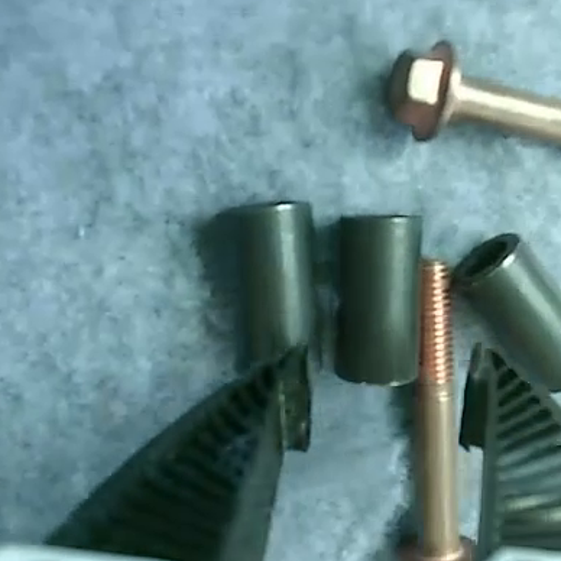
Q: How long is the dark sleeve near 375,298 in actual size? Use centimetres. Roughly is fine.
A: 3 cm.
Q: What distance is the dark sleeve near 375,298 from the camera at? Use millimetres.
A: 128 mm.
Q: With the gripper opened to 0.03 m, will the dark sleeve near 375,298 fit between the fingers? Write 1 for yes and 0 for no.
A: 1
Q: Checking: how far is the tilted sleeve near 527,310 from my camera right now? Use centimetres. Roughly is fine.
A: 14 cm.
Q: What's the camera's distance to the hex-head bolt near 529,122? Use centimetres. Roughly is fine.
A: 14 cm.
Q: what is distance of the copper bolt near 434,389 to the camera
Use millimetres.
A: 141 mm.
